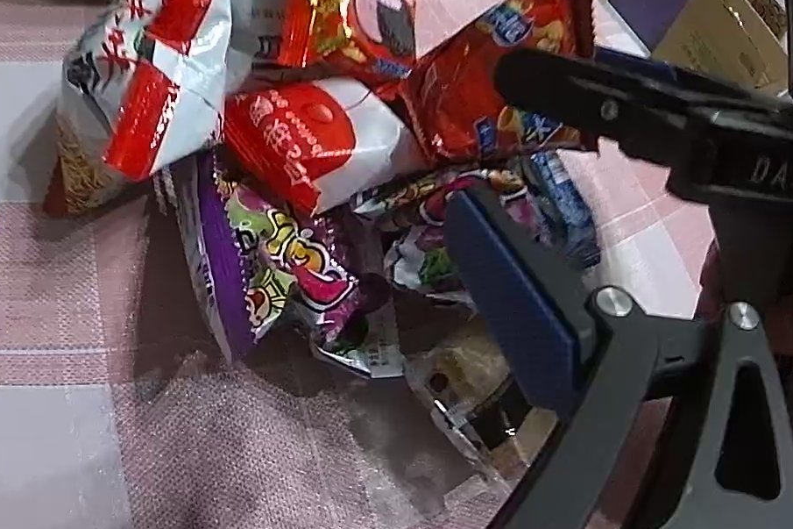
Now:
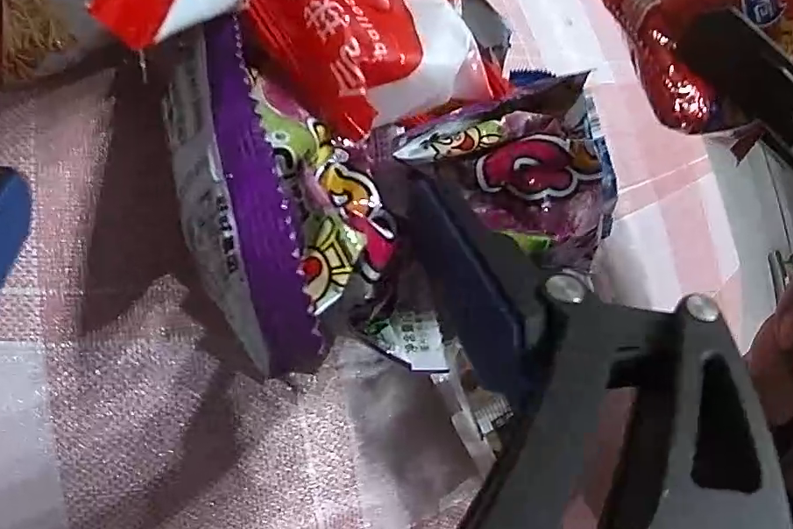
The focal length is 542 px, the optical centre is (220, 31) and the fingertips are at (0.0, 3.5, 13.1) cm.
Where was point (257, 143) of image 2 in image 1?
[226, 230]
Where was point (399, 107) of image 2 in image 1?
[347, 187]
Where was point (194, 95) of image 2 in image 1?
[191, 204]
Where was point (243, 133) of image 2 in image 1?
[217, 225]
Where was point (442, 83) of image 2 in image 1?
[378, 164]
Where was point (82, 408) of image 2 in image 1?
[139, 428]
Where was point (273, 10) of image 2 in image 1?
[245, 137]
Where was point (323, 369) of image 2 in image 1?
[323, 393]
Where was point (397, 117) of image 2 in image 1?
[350, 193]
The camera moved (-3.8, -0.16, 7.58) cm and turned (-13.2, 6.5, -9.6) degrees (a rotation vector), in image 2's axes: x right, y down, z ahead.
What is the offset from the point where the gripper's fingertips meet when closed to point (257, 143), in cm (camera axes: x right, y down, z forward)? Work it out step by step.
Same point in image 1: (226, 230)
Lens distortion: small
Without the rotation = (226, 230) rotated by (13.2, -6.5, 9.6) degrees = (144, 92)
Parallax in x = 144 - 257 = -113 px
Pixels from centre = 144 - 220 = -76 px
Depth = (focal length * move right - pixels from centre * move ahead) / parallax = (542 * (-3.8) - (-76) * 7.58) / (-113) = (-2059.6 - (-576.08)) / (-113) = -1483.52 / (-113) = 13.1 cm
Right of the camera = (x - centre x) * depth / focal length = (257 - 220) * 13.1 / 542 = 0.9 cm
Down from the camera = (y - centre y) * depth / focal length = (143 - 31) * 13.1 / 542 = 2.7 cm
Offset = (right, down, depth) - fingertips = (0.9, 2.7, 13.1) - (0.0, 3.5, 13.1) = (0.9, -0.8, 0.0) cm
Is that point where the fingertips would close? yes
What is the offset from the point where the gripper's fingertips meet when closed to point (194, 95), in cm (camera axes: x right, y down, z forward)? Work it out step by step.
Same point in image 1: (191, 204)
Lens distortion: small
Without the rotation = (191, 204) rotated by (13.2, -6.5, 9.6) degrees = (114, 64)
Parallax in x = 114 - 194 = -80 px
Pixels from centre = 114 - 220 = -106 px
Depth = (focal length * move right - pixels from centre * move ahead) / parallax = (542 * (-3.8) - (-106) * 7.58) / (-80) = (-2059.6 - (-803.48)) / (-80) = -1256.12 / (-80) = 15.7 cm
Right of the camera = (x - centre x) * depth / focal length = (194 - 220) * 15.7 / 542 = -0.8 cm
Down from the camera = (y - centre y) * depth / focal length = (95 - 31) * 15.7 / 542 = 1.9 cm
Offset = (right, down, depth) - fingertips = (-0.8, 1.9, 15.7) - (0.0, 3.5, 13.1) = (-0.8, -1.6, 2.6) cm
Is that point where the fingertips would close? no
